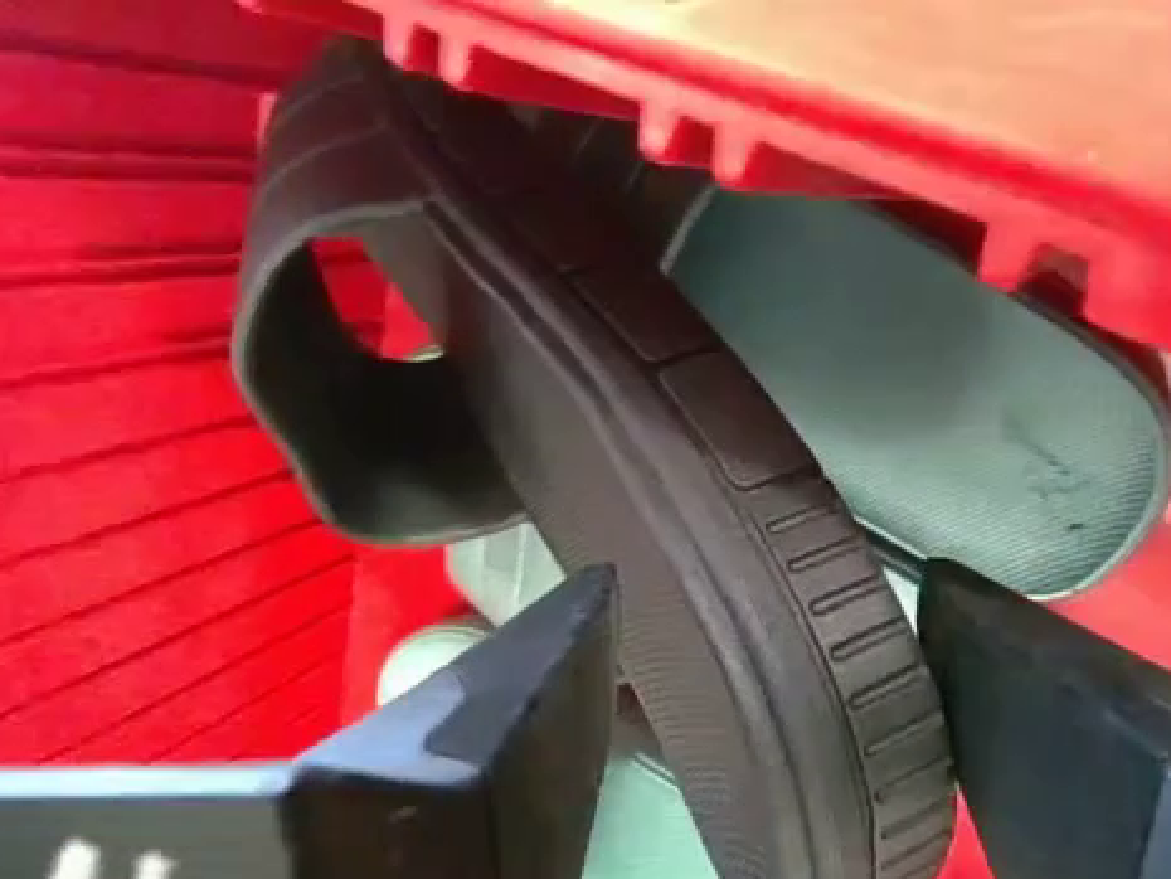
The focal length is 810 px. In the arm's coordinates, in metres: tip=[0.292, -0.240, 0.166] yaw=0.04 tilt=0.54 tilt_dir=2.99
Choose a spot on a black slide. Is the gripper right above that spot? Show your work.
Black slide: pixel (711, 545)
Where the gripper would land: (781, 593)
Gap right in the image ≈ -0.001 m
Gap up in the image ≈ 0.013 m
Image right, in the arm's axes = (cos(yaw), sin(yaw)) = (cos(0.04), sin(0.04)) = (0.999, 0.040)
Image up, in the arm's axes = (-sin(yaw), cos(yaw)) = (-0.040, 0.999)
Move = gap right × image right + gap up × image up = -0.001 × (0.999, 0.040) + 0.013 × (-0.040, 0.999) = (-0.002, 0.013) m
Target = tip + move = (0.292, -0.240) + (-0.002, 0.013) = (0.290, -0.227) m
Length of the move = √((-0.002)² + 0.013²) = 0.013 m
Lined up (within 0.02 m)? 0.013 < 0.02, so yes
